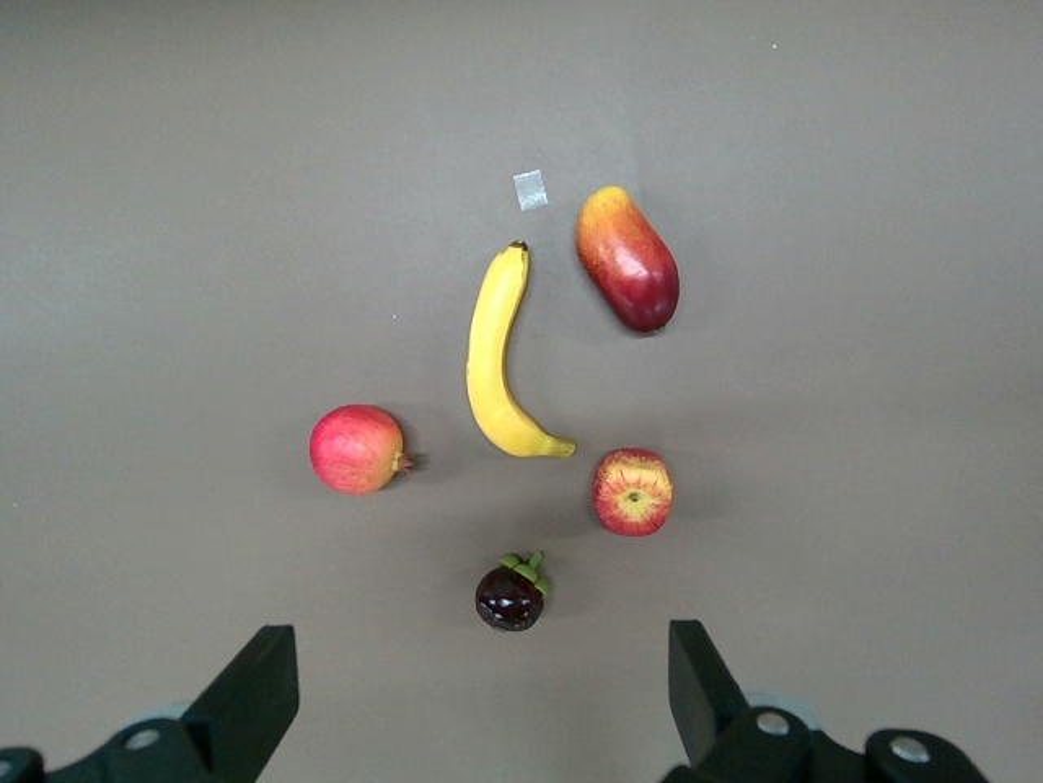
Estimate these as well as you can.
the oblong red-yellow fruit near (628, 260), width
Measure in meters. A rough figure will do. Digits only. 0.06
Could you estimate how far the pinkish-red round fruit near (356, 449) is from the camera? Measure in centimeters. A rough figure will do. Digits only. 52
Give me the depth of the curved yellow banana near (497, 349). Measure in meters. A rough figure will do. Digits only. 0.53
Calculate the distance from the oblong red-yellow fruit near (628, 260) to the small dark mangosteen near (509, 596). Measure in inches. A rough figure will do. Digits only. 12
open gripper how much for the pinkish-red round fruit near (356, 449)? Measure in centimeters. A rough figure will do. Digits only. 8
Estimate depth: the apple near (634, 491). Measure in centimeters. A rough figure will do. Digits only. 51
